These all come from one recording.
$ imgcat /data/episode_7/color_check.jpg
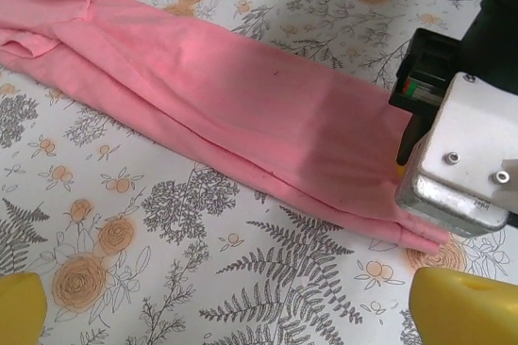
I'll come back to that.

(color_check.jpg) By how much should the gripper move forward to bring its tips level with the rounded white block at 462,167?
About 7.1 cm
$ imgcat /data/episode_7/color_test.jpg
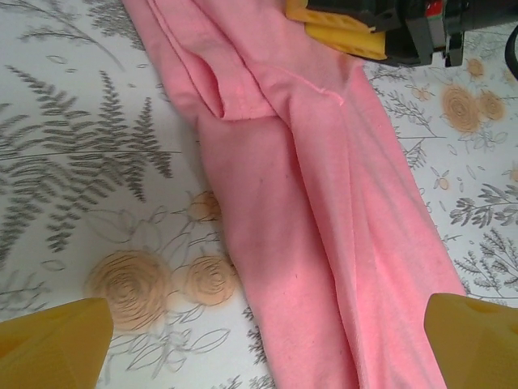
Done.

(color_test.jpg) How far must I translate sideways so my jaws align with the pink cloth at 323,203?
3.3 cm to the right
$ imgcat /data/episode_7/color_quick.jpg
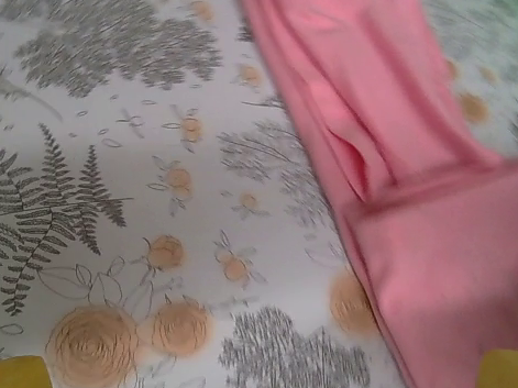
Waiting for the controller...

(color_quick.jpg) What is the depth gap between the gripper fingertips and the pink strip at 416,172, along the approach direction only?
About 19.6 cm
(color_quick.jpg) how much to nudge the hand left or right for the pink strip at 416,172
10.4 cm to the right
